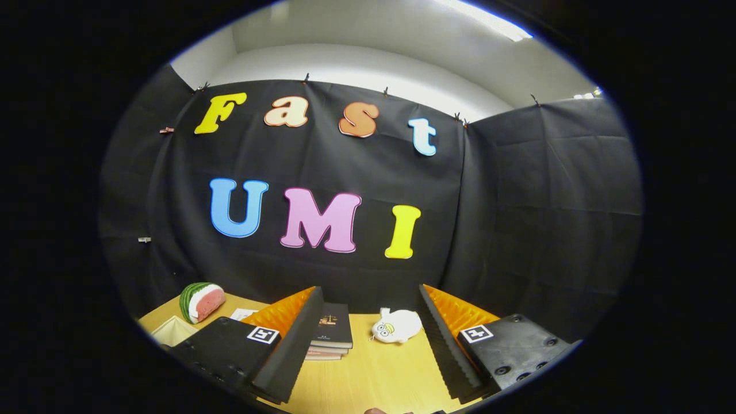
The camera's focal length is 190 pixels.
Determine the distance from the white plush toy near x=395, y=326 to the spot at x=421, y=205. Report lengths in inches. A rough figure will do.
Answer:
Roughly 26 in in a straight line.
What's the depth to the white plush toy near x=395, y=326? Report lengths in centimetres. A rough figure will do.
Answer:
Estimated at 53 cm.
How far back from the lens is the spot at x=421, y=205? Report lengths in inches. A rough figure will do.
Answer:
37 in or so.
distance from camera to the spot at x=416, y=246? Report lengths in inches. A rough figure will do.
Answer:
Roughly 37 in.
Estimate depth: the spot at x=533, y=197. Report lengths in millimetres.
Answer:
Looks like 608 mm.
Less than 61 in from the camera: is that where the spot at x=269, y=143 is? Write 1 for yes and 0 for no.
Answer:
1
